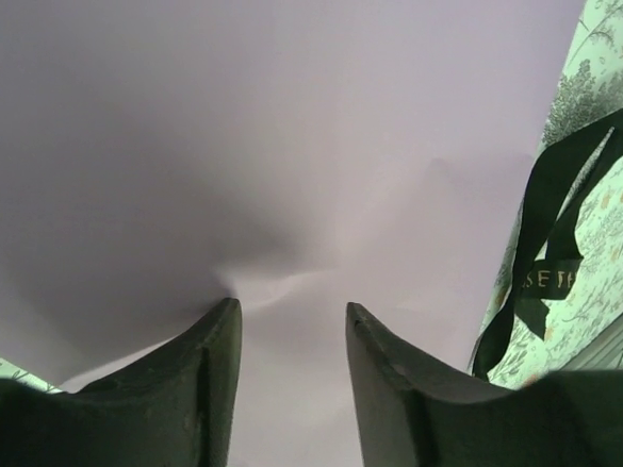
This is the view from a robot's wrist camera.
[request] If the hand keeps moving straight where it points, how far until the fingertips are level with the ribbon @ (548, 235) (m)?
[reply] 0.114 meters
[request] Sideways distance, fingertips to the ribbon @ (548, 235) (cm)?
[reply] 17.5 centimeters to the right
